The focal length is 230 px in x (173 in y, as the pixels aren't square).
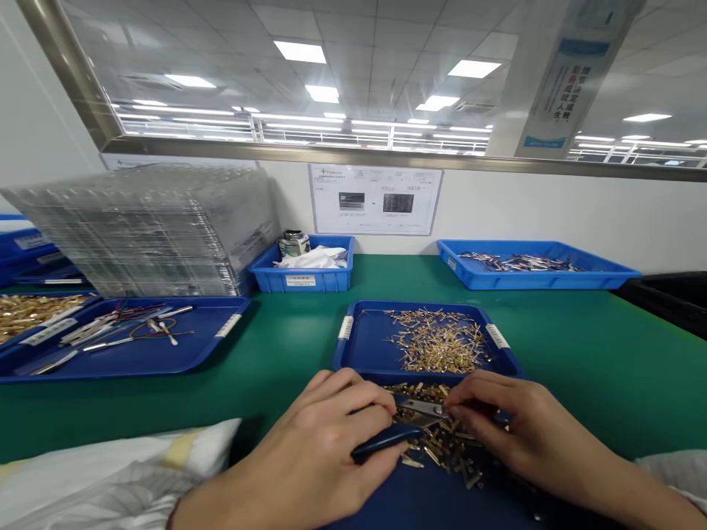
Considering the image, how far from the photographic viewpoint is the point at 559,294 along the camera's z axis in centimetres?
42.6

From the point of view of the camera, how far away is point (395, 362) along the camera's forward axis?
0.930 feet

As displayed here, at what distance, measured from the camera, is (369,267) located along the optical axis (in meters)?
0.580

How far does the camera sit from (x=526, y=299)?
16.49 inches

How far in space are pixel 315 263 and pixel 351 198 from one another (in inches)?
9.53

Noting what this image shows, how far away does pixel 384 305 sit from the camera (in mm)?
405

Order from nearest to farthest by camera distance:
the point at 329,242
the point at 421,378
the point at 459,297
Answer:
the point at 421,378
the point at 459,297
the point at 329,242

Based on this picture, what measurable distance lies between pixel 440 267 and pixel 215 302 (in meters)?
0.490

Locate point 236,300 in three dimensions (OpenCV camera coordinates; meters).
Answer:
(-0.186, 0.077, 0.405)

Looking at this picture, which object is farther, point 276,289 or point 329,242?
point 329,242

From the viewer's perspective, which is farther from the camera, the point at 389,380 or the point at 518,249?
the point at 518,249

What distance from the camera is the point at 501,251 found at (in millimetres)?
649

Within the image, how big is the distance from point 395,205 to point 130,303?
1.818 ft

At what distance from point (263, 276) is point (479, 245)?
57.7 centimetres

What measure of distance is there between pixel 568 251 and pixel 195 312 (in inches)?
34.41

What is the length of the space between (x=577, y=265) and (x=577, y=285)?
0.602ft

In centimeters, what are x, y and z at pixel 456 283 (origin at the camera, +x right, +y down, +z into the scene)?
(22.9, 5.4, 49.6)

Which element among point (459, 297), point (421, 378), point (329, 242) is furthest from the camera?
point (329, 242)

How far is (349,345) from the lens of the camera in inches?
12.58

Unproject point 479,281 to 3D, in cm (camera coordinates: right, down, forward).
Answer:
(25.4, 4.5, 44.4)

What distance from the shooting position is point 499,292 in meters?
0.444

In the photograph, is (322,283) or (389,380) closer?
(389,380)

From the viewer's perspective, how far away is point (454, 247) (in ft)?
2.069
